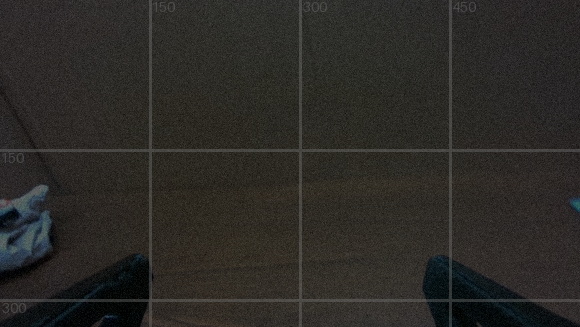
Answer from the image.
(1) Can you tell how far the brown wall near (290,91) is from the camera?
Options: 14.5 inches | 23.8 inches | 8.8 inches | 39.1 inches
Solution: 23.8 inches
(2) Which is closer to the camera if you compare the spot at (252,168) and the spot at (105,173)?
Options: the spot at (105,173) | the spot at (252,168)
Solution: the spot at (252,168)
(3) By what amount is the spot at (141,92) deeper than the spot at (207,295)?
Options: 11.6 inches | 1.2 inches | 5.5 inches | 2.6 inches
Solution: 11.6 inches
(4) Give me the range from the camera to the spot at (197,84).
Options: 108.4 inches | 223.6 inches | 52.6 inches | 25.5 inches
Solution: 25.5 inches
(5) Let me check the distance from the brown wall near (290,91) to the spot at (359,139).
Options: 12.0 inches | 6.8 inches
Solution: 6.8 inches
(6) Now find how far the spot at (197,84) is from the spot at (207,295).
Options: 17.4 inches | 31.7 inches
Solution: 17.4 inches
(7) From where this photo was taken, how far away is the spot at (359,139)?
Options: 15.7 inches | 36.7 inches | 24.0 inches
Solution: 24.0 inches
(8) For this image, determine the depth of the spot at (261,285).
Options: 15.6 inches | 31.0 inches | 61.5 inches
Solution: 15.6 inches
